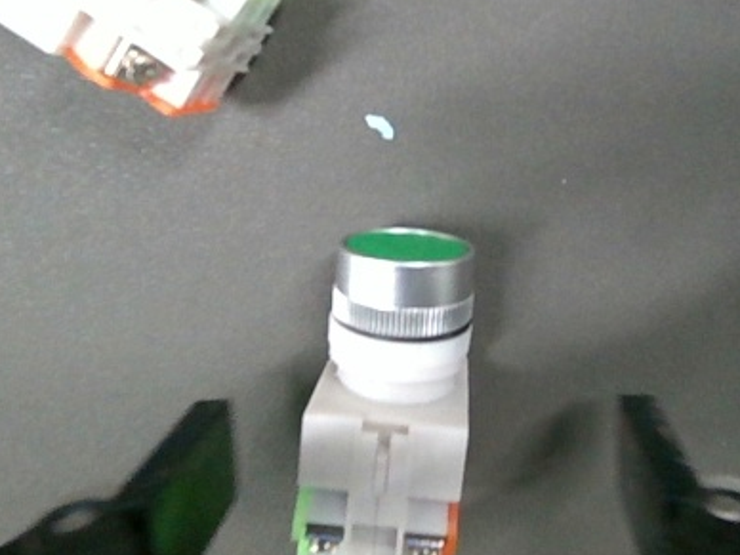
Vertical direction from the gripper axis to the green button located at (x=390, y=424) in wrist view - Up
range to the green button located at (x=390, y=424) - 13.5 centimetres
